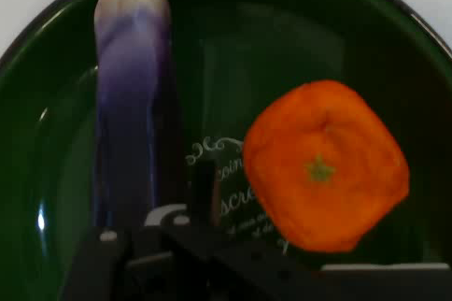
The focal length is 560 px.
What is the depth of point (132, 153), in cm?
22.0
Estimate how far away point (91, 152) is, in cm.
26.1
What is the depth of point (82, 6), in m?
0.245
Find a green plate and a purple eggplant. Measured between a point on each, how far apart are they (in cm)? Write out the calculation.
Green plate: pixel (272, 18), depth ≈ 24.9 cm
Purple eggplant: pixel (139, 172), depth ≈ 21.8 cm
Gap in the image plane ≈ 8.2 cm
Depth gap = 24.9 - 21.8 = 3.1 cm
Total distance = sqrt(gap in the image plane^2 + depth gap^2) = sqrt(8.2^2 + 3.1^2) = 8.8 cm
